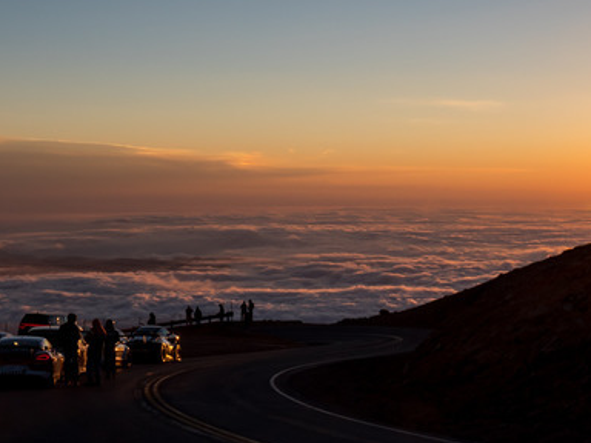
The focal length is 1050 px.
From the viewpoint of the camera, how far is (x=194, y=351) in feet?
182

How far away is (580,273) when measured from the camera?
106ft

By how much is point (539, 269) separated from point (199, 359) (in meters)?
16.1

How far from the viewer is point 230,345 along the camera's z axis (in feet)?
200

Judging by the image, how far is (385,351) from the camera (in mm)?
49829

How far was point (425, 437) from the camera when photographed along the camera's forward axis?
63.2ft

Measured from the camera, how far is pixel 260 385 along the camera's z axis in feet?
100

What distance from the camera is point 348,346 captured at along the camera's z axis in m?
55.2

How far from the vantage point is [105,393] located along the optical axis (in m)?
27.4

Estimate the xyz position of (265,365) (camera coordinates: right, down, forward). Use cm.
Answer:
(-116, 554, 4032)

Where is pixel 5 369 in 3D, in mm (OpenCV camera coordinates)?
(-8163, 4178, 29266)

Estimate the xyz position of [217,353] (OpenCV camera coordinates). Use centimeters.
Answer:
(-402, 680, 5406)

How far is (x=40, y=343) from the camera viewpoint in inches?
1185
